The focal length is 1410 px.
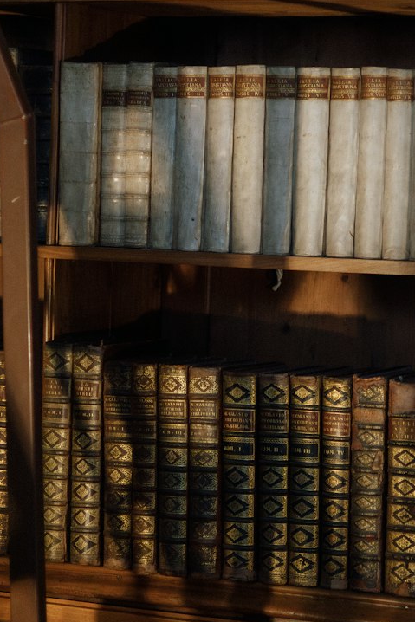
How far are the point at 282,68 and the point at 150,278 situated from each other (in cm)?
52

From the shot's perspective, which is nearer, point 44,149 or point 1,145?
point 1,145

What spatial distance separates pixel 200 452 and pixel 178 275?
44cm

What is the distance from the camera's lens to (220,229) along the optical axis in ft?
7.12

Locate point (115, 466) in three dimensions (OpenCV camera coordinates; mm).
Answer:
(-144, 244, 2226)

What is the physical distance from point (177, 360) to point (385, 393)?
358mm

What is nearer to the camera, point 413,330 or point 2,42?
point 2,42

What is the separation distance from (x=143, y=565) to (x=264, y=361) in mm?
416

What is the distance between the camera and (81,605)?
7.50 ft

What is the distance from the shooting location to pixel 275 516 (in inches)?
85.0

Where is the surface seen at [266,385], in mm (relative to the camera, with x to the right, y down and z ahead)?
(90, 112, 2149)

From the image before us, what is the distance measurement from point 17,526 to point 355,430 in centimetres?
55

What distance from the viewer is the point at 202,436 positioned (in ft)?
7.15

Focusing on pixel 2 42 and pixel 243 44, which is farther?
pixel 243 44

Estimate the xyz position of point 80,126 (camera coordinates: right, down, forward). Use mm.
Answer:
(-199, -290, 2200)

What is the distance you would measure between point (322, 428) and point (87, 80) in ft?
2.13

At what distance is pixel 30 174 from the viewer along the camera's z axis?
1823mm

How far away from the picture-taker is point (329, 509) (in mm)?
2132

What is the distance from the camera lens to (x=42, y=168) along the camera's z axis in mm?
2252

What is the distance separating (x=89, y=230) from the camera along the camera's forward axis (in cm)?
221

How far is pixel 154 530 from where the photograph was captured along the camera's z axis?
2216 mm
